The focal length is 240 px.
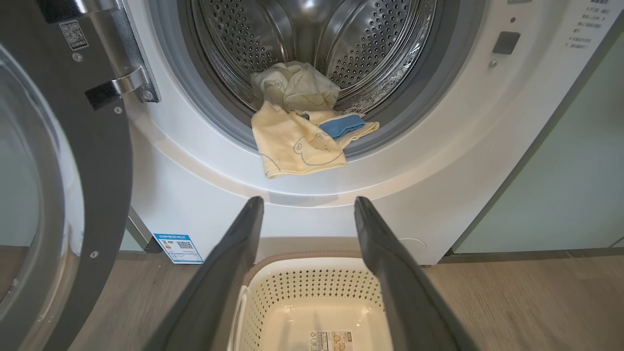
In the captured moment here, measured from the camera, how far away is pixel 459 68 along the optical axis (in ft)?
0.869

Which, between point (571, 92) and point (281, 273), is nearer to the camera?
point (571, 92)

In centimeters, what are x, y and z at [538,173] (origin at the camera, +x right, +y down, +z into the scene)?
(34.8, 0.3, 34.9)

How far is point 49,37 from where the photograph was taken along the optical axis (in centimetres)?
16.8

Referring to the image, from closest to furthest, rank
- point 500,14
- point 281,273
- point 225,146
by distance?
point 500,14
point 225,146
point 281,273

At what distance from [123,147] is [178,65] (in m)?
0.109

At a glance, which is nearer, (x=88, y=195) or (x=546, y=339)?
(x=88, y=195)

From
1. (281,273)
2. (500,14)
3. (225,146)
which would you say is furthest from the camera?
(281,273)

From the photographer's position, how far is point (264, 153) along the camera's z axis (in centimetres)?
30.8

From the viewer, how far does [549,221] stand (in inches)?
17.25

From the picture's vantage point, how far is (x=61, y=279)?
0.497 ft

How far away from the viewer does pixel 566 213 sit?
1.386ft

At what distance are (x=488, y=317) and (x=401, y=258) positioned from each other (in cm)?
61.4

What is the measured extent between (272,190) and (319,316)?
0.288 m

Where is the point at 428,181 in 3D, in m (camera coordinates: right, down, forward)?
(0.178, 0.015, 0.357)

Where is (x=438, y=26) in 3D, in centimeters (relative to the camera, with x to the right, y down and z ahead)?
(14.0, -15.8, 25.2)

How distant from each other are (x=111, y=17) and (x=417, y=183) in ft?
1.369

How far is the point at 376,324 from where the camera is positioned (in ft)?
1.540

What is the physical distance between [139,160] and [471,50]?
1.443 ft

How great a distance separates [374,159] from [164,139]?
0.977ft

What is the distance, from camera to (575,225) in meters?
0.455

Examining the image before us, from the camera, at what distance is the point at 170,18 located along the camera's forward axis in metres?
0.228

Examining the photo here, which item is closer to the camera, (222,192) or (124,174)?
(124,174)
